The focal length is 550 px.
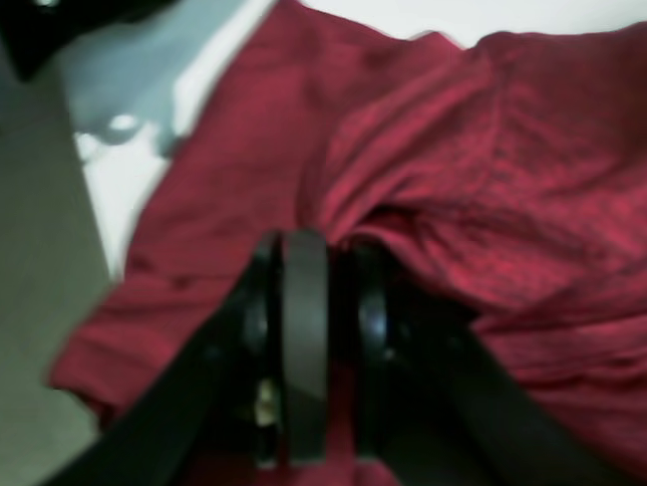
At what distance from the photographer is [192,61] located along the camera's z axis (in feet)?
0.921

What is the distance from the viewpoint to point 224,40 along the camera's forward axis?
0.902ft

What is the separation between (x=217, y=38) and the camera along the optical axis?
27.7cm

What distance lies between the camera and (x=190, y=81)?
10.97 inches

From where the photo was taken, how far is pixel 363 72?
0.239m

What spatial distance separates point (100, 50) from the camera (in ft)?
1.009

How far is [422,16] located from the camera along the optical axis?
23.6 cm
